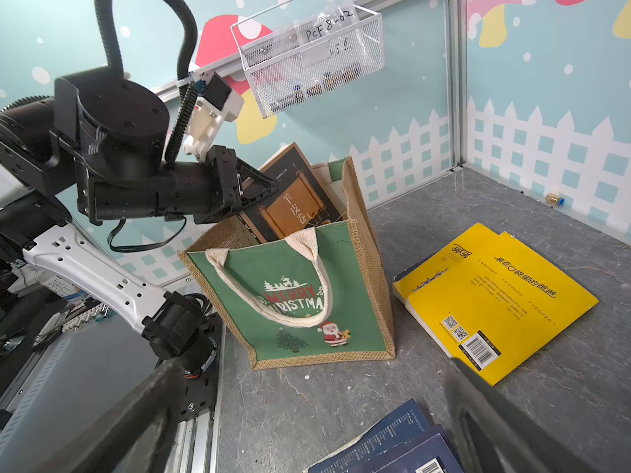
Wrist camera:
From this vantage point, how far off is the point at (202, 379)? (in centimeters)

48

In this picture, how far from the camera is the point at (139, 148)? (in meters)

0.22

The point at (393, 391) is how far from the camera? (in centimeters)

38

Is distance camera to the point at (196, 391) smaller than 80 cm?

yes

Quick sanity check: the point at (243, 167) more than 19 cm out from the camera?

yes

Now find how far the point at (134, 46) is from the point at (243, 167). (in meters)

0.43

